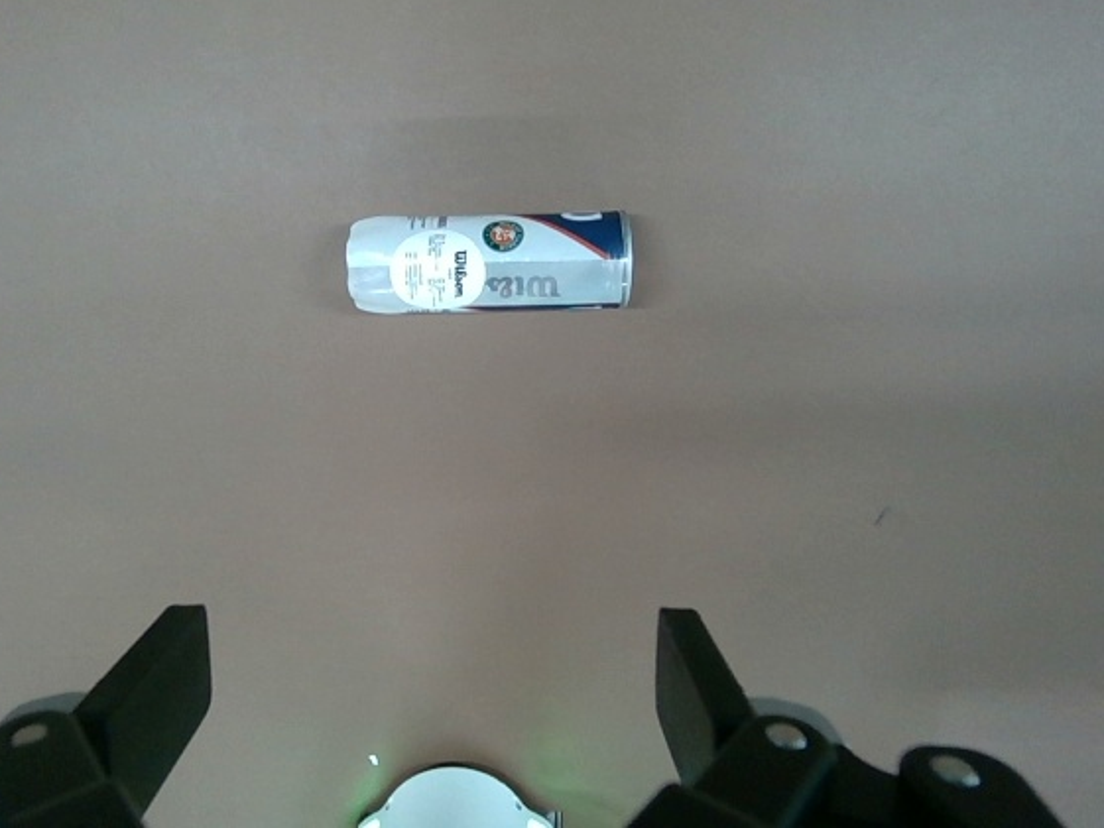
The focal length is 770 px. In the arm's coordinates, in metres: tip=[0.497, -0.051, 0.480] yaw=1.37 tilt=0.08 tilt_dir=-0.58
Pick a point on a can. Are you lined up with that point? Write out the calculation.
Can: at (563, 258)
Where the gripper would land: (485, 344)
Error right in the picture: about 0.059 m
Error up in the picture: about 0.073 m
Picture right, in the arm's axes = (cos(yaw), sin(yaw)) = (cos(1.37), sin(1.37)) = (0.199, 0.980)
Picture up, in the arm's axes = (-sin(yaw), cos(yaw)) = (-0.980, 0.199)
Move = error right * picture right + error up * picture up = 0.059 * (0.199, 0.980) + 0.073 * (-0.980, 0.199) = (-0.060, 0.072) m
Target = tip + move = (0.497, -0.051) + (-0.060, 0.072) = (0.437, 0.021) m
Length of the move = sqrt((-0.060)^2 + 0.072^2) = 0.094 m
Lined up (within 0.02 m)? 0.094 >= 0.02, so no
